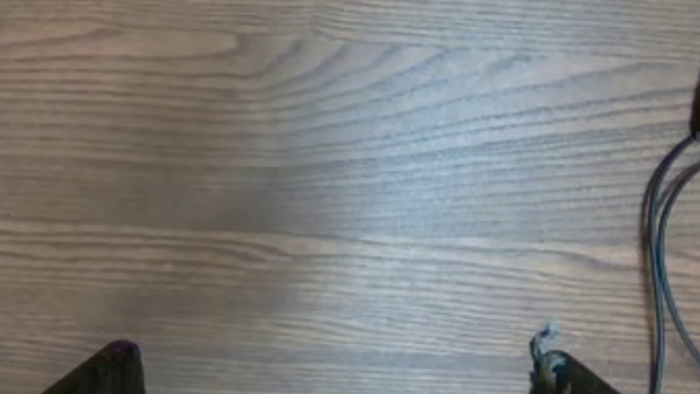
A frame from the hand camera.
The camera sees the surface at x=401, y=99 at a depth of 42.6 cm.
Taking depth into account, the surface at x=401, y=99 and the surface at x=351, y=5 are 6.8 cm apart.
Measured from the camera, the surface at x=290, y=126 is 42.3 cm away.
distance from the surface at x=613, y=353 to the surface at x=251, y=345 is roughly 22.9 cm
Measured from the camera, the surface at x=71, y=263 is 42.0 cm away.
The camera sees the surface at x=551, y=186 at a depth of 43.3 cm.
